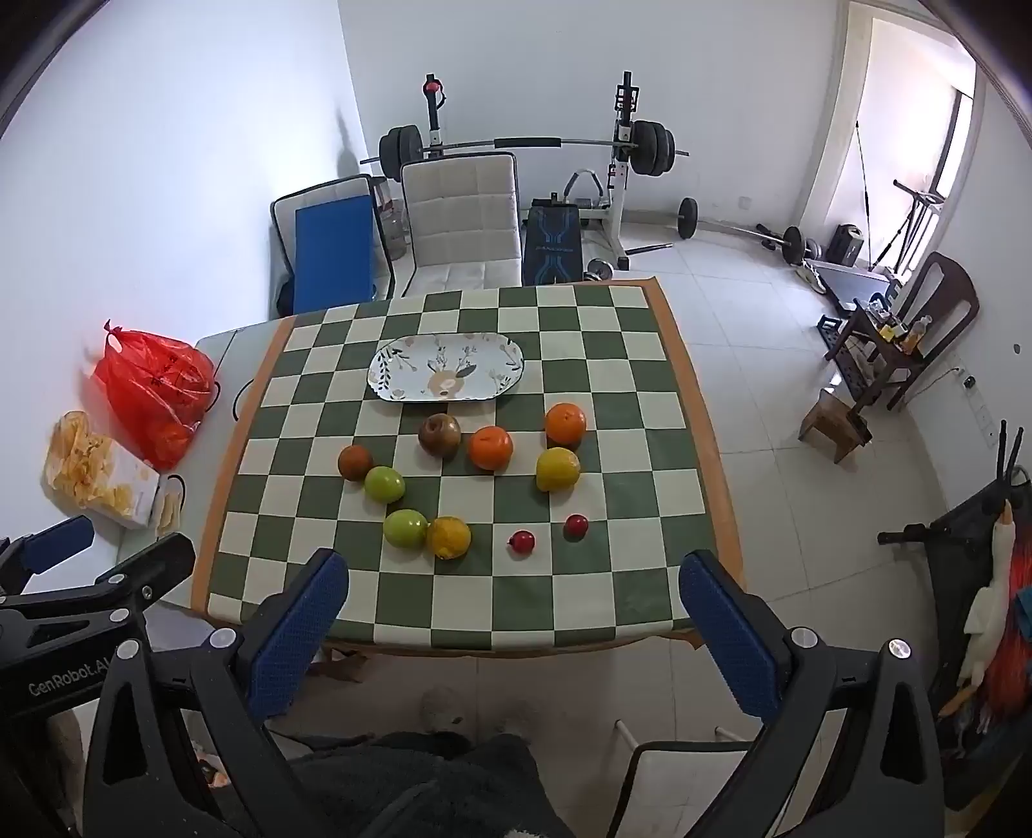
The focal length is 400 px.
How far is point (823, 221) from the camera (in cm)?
188.3
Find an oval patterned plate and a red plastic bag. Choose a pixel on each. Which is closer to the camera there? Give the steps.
Oval patterned plate: pixel (475, 365), depth ~ 66.9 cm
Red plastic bag: pixel (177, 376), depth ~ 57.7 cm
Depths: 57.7 < 66.9
Closer to the camera: red plastic bag
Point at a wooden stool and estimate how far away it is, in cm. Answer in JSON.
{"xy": [833, 417], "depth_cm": 118.8}
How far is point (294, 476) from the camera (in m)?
0.576
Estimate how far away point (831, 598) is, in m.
1.002
